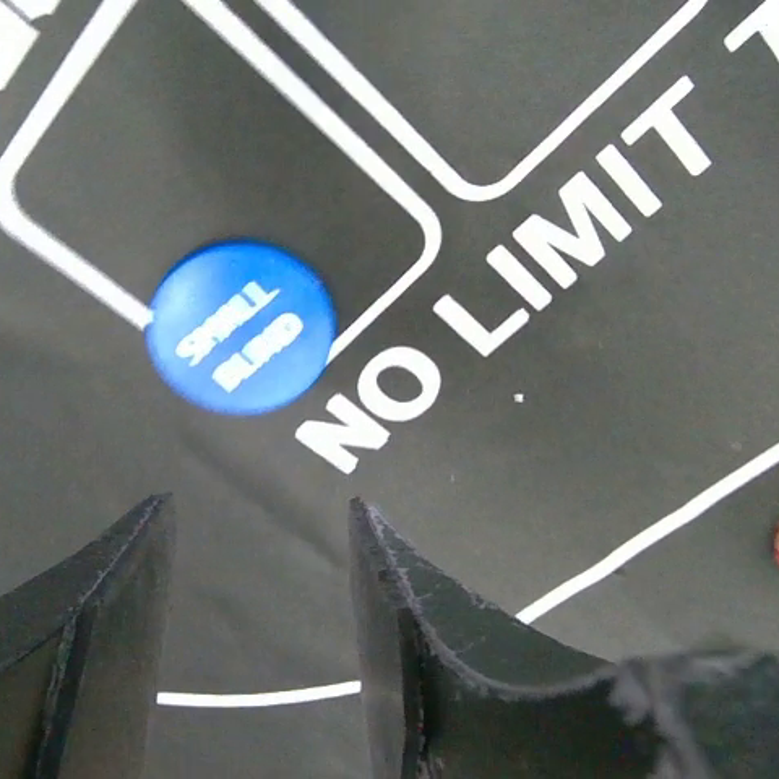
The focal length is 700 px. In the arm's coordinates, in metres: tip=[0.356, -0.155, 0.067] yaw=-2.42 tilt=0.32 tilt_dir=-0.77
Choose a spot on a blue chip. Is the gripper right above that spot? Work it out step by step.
Blue chip: at (242, 328)
Where the gripper would land: (272, 390)
Gap right in the image: about -0.008 m
Gap up in the image: about 0.019 m
Image right, in the arm's axes = (cos(yaw), sin(yaw)) = (cos(-2.42), sin(-2.42)) = (-0.751, -0.661)
Image up, in the arm's axes = (-sin(yaw), cos(yaw)) = (0.661, -0.751)
Move = gap right * image right + gap up * image up = -0.008 * (-0.751, -0.661) + 0.019 * (0.661, -0.751) = (0.019, -0.009) m
Goal = tip + move = (0.356, -0.155) + (0.019, -0.009) = (0.375, -0.164) m
Distance to move = sqrt(0.019^2 + (-0.009)^2) = 0.021 m
Lined up (within 0.02 m)? 0.021 >= 0.02, so no
